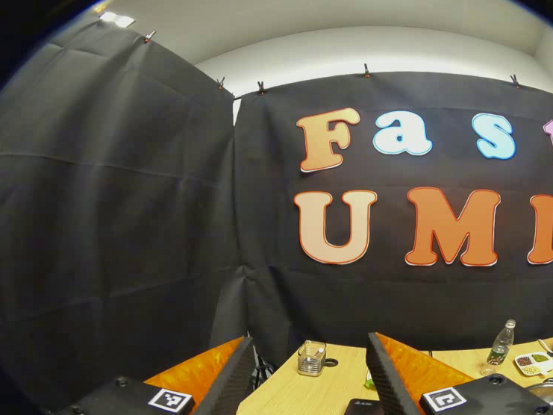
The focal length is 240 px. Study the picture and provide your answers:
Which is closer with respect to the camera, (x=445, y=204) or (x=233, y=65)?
(x=445, y=204)

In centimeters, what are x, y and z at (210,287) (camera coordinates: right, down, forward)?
(-24.8, 32.3, 80.4)

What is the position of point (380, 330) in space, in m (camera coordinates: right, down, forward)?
(0.365, 0.498, 0.691)

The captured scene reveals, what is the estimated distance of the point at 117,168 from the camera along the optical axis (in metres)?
0.557

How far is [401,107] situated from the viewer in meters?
0.762

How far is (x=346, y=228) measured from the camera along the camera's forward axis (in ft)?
2.671

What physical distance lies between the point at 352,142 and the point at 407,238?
450 mm

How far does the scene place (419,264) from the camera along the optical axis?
0.662 meters

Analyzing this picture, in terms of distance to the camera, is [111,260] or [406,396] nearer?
[406,396]

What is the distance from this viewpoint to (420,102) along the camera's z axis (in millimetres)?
727

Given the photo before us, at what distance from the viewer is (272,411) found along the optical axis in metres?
0.327

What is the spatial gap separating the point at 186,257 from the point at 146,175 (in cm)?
32.5

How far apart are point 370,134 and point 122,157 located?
0.835m

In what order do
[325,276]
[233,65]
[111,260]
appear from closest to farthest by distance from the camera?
[111,260] < [325,276] < [233,65]

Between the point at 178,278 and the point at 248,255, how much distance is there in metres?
0.361

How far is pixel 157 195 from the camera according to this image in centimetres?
68.3

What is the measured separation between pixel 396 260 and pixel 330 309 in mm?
327

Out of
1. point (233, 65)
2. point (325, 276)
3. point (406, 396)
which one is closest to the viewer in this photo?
point (406, 396)

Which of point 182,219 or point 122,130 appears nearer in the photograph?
point 122,130

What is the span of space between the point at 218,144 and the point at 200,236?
458mm

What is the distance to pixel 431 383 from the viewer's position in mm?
57

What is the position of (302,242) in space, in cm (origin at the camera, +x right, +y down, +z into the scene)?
(9.8, 14.9, 89.0)

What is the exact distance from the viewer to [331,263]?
0.828 metres
